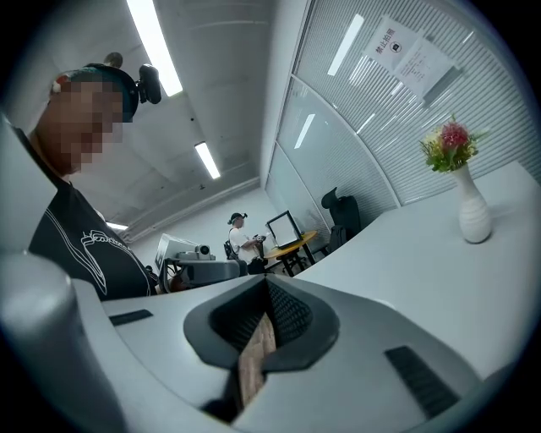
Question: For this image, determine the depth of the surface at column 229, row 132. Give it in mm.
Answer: The surface at column 229, row 132 sits about 2949 mm away.

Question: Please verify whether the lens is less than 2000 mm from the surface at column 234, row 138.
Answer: No.

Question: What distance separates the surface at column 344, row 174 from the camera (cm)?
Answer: Estimated at 117.9 cm.

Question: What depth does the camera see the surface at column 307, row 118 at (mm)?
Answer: Approximately 1250 mm.

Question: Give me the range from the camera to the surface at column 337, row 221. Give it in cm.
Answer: Close to 132.7 cm.

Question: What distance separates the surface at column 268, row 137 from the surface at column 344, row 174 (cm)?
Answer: Around 173.7 cm, point to point.

